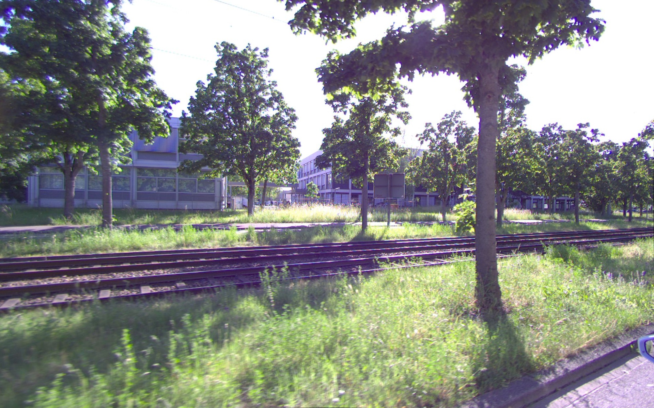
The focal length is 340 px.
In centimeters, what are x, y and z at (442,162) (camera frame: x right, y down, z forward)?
(1427, -535, 4230)

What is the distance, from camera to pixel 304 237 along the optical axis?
46.1 feet

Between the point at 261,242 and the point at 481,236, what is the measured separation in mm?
9504

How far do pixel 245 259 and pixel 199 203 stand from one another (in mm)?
28987

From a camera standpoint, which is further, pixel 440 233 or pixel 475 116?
pixel 440 233

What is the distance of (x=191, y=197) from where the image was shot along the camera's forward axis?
36.1 m

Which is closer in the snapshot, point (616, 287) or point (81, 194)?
point (616, 287)

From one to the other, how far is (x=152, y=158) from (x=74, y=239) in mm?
27412

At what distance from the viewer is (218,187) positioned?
3683 cm

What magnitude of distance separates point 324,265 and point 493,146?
5.80 m

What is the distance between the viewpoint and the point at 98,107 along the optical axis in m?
11.3

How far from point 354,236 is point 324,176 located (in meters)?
55.2

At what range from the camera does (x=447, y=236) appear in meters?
17.8

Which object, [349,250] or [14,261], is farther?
[349,250]

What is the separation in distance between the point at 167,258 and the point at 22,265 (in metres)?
3.25

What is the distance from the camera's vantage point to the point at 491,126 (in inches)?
180

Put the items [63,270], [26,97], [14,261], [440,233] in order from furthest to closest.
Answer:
[440,233] > [26,97] > [14,261] > [63,270]

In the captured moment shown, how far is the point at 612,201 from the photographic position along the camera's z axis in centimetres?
7806

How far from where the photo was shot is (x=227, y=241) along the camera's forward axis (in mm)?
12338

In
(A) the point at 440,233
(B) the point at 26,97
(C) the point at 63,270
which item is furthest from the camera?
(A) the point at 440,233

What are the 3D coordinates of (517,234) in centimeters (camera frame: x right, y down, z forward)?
(1113, 158, 1990)

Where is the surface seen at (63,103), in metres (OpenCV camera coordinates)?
(-7.88, -2.95, 9.94)

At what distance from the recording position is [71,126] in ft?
34.1
